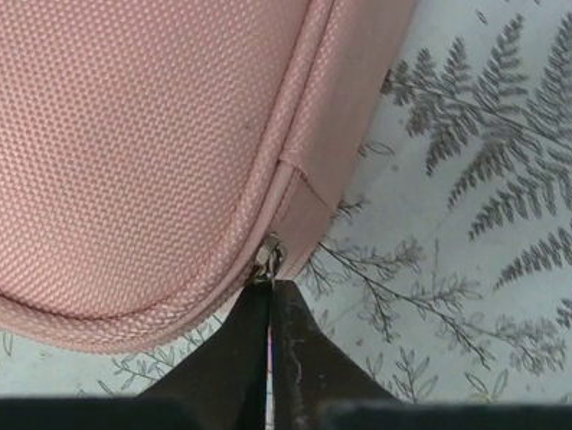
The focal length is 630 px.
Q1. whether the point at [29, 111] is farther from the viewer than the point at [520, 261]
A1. No

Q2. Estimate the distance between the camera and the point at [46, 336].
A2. 12 cm or so.

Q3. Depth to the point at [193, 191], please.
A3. Its depth is about 12 cm.

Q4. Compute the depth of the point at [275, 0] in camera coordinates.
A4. Estimated at 12 cm.

